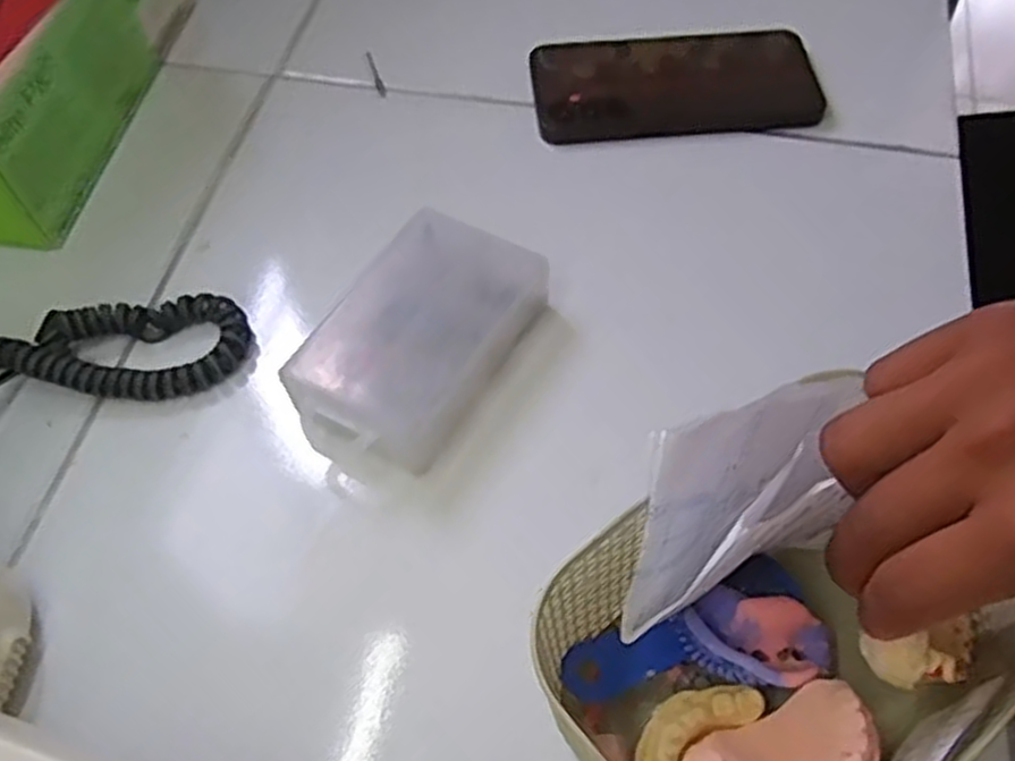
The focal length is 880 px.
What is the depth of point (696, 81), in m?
0.513
